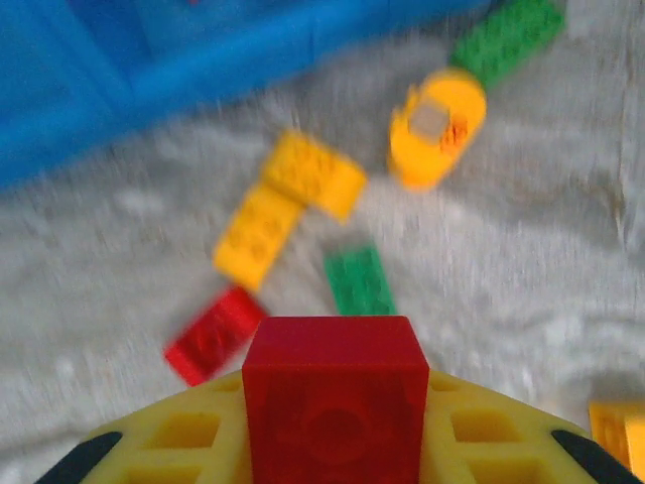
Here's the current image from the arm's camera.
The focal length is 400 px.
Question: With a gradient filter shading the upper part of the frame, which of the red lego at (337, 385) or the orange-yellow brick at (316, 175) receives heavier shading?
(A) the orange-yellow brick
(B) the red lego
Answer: A

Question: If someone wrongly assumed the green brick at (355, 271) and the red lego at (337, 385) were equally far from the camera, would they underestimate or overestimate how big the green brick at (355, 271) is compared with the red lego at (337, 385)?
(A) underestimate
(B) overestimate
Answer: A

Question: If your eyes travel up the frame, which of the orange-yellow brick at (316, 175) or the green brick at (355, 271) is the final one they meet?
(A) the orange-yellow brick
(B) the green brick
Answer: A

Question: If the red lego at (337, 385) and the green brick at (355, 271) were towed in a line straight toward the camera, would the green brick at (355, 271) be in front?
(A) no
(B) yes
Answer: A

